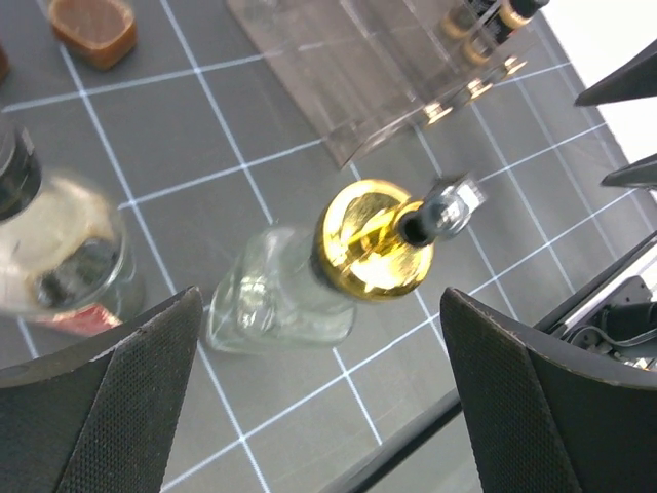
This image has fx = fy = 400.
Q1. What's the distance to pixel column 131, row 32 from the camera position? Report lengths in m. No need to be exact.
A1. Around 0.36 m

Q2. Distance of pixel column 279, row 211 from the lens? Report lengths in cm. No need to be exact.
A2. Around 39 cm

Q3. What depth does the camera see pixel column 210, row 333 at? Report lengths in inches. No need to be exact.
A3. Around 13 in

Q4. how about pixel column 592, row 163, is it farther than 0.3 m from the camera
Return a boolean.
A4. True

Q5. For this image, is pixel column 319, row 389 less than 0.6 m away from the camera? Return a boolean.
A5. True

